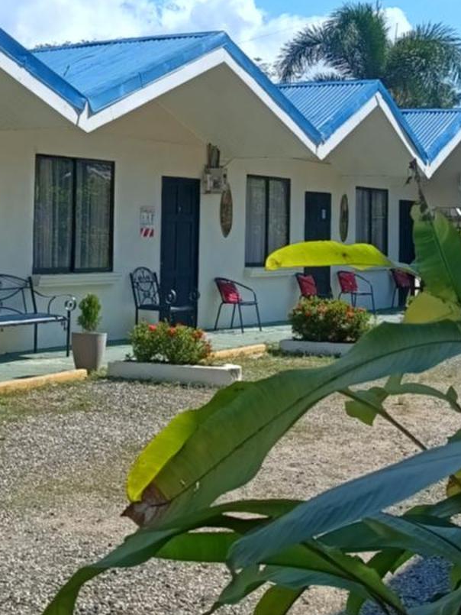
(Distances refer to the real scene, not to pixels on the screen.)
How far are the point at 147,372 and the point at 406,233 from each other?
12.9 m

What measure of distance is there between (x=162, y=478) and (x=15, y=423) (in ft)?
23.1

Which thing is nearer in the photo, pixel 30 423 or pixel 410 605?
pixel 410 605

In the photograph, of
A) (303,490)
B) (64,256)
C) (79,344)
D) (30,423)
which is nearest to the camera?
(303,490)

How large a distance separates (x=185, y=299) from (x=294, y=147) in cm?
279

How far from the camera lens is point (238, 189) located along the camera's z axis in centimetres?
1646

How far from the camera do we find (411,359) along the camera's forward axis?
5.06ft

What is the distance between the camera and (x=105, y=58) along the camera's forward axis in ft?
44.9

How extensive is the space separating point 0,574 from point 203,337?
22.0ft

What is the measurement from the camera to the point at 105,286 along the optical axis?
1377cm

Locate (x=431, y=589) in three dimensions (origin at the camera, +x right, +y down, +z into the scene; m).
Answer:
(0.88, 1.23, 4.79)

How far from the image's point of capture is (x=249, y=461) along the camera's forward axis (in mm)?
1525

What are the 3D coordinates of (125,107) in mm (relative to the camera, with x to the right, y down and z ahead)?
(-1182, -2261, 11311)

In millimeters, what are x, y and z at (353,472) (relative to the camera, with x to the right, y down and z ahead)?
(832, 1121, 7331)

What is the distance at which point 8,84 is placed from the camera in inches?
396

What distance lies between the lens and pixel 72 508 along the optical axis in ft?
19.9

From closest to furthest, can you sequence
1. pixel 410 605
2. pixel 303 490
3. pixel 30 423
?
pixel 410 605
pixel 303 490
pixel 30 423

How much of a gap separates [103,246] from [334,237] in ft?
21.7

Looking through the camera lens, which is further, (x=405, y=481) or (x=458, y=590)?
(x=458, y=590)

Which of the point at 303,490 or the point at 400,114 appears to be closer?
the point at 303,490

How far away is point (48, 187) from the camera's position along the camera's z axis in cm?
1276

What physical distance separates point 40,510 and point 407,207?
17400 millimetres

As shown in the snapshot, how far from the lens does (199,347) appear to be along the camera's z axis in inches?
442
